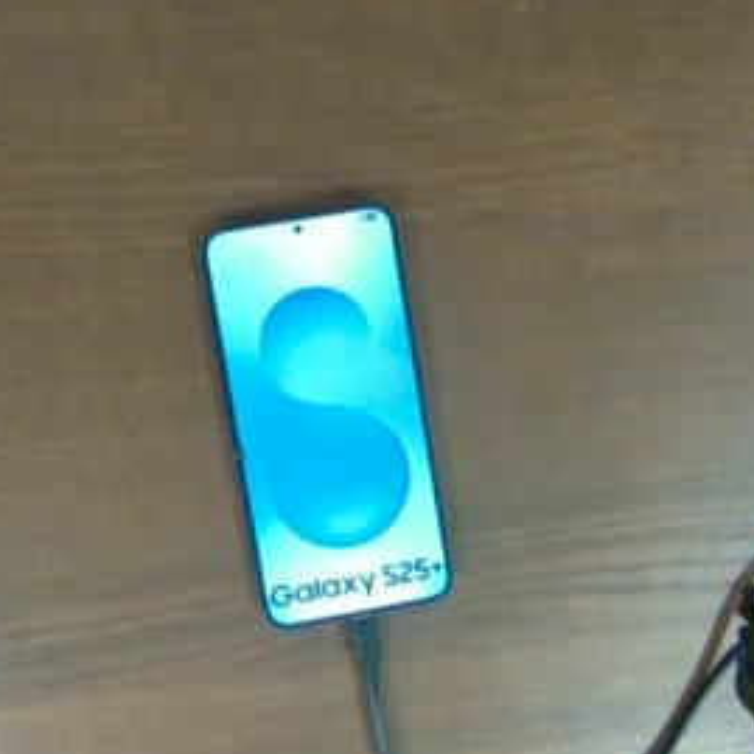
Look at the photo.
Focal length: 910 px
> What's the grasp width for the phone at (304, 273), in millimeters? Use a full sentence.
The real-world width of the phone at (304, 273) is close to 74 millimeters.
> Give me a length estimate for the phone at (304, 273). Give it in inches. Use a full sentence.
The longest measurement of the phone at (304, 273) is around 6 inches.
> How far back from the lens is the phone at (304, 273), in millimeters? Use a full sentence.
Relative to the camera, the phone at (304, 273) sits at a depth of 353 millimeters.
